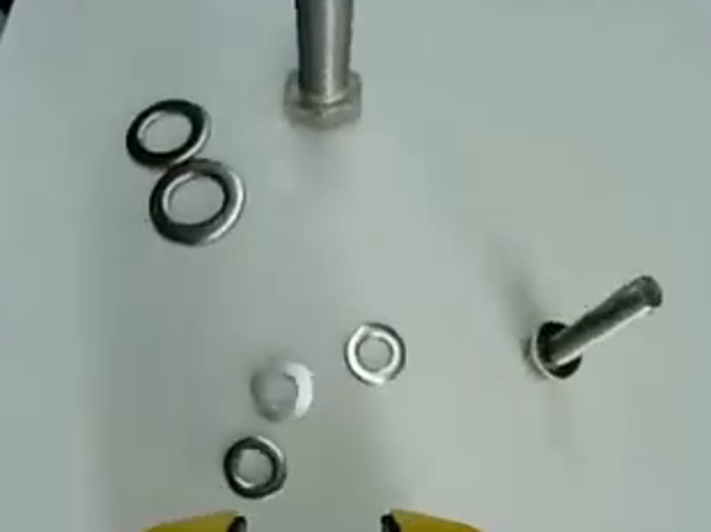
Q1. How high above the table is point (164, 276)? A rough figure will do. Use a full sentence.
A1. Relative to the table, the height of point (164, 276) is 0.00m.

